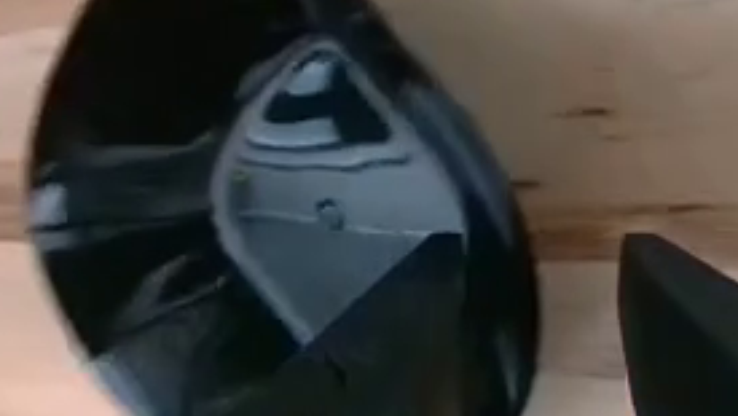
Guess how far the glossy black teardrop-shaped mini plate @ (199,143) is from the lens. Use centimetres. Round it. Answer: 12
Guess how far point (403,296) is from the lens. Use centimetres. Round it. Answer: 9
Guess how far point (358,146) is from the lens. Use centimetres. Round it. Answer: 11
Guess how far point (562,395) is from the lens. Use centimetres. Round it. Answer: 13
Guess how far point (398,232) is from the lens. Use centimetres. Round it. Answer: 11
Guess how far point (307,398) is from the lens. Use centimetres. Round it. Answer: 7
